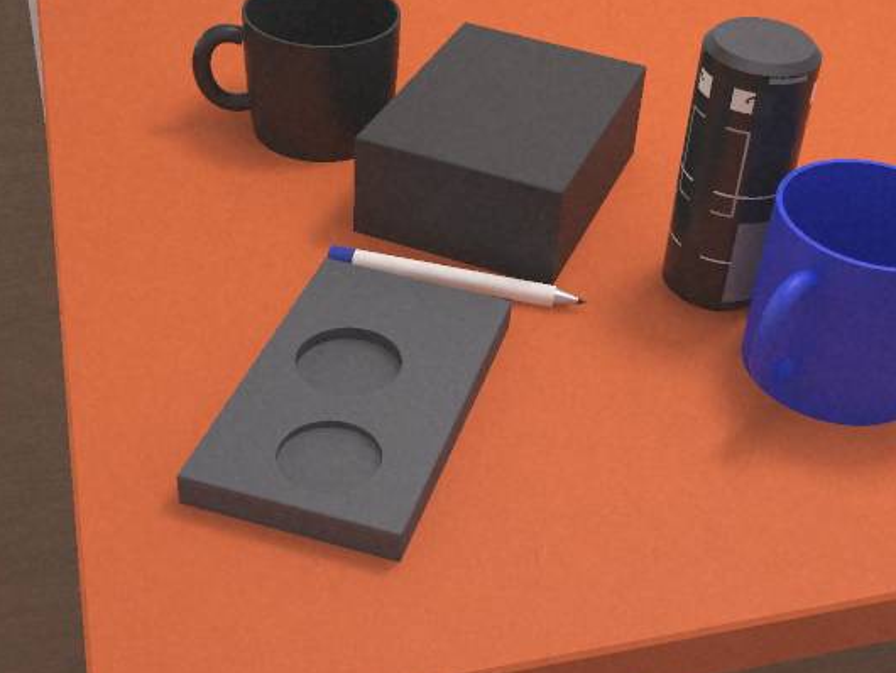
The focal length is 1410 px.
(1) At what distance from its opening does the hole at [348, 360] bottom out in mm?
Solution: 7
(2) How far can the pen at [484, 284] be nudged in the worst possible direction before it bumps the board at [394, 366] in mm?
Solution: 11
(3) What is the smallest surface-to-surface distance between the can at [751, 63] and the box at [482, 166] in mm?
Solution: 45
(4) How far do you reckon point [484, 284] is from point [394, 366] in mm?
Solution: 76
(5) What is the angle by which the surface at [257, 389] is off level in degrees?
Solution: 0
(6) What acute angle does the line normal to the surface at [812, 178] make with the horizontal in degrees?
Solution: 0
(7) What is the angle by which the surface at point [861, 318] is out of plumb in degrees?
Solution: 0
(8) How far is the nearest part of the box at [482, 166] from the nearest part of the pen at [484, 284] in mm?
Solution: 7
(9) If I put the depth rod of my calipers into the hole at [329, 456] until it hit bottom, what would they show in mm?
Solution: 4
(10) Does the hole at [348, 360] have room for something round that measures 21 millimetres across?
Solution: yes
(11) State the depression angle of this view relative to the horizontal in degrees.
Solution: 39
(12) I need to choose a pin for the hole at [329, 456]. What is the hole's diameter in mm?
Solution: 42
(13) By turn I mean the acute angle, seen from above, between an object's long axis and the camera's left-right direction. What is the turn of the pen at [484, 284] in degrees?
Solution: 13
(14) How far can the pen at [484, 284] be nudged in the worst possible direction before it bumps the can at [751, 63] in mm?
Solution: 45
